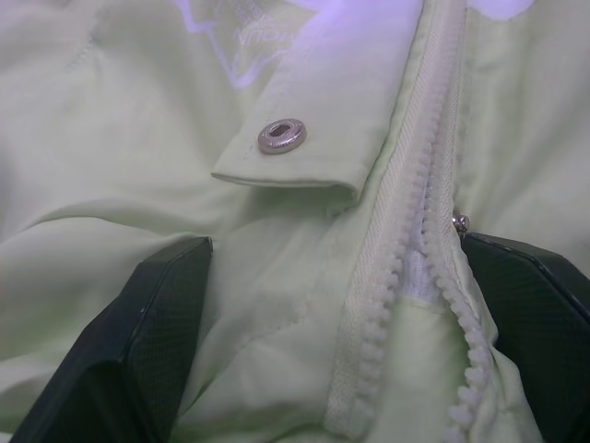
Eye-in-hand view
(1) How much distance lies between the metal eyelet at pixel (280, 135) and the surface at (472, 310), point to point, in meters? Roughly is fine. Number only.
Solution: 0.06
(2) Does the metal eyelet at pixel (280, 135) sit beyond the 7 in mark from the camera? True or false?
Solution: false
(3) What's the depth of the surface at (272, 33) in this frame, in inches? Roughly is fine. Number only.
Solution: 5
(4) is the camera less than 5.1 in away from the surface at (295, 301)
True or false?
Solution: true
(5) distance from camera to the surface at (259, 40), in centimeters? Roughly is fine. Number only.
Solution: 13
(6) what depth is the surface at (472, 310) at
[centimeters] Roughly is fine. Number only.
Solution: 8
